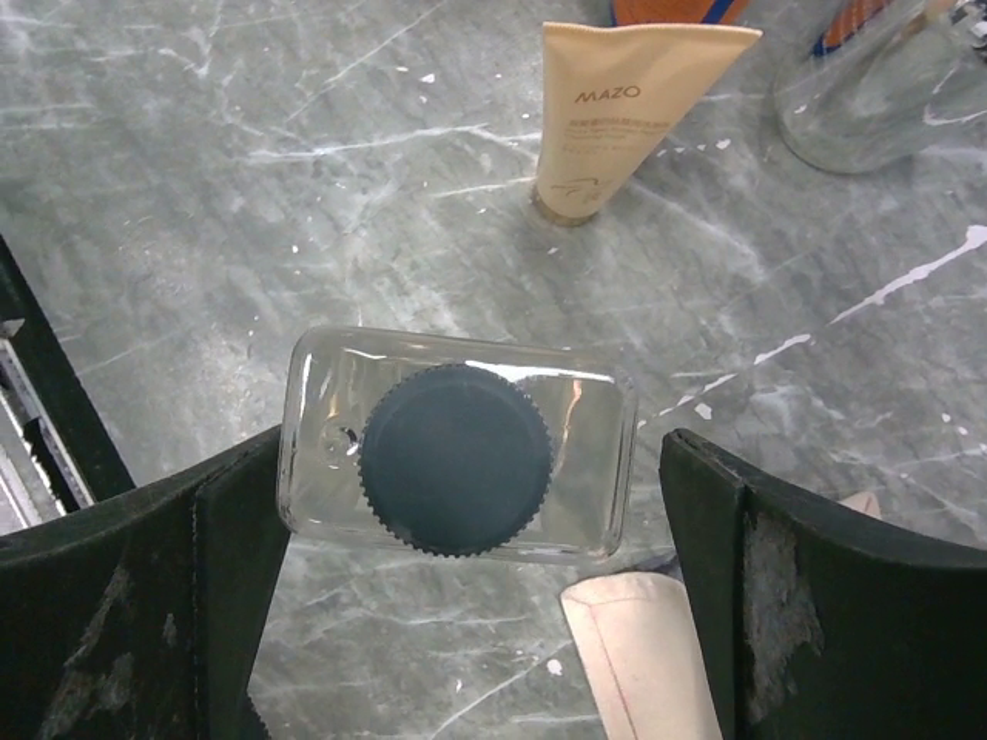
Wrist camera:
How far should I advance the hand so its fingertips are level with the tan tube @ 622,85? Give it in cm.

Close to 8.4 centimeters.

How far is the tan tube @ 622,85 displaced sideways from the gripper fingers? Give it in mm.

Something like 35 millimeters to the right.

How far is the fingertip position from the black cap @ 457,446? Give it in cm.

That's about 6.0 centimeters.

